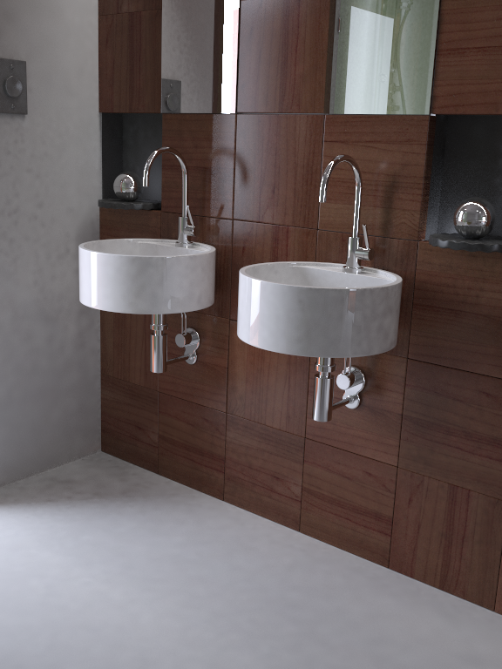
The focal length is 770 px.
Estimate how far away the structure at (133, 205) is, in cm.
268.7
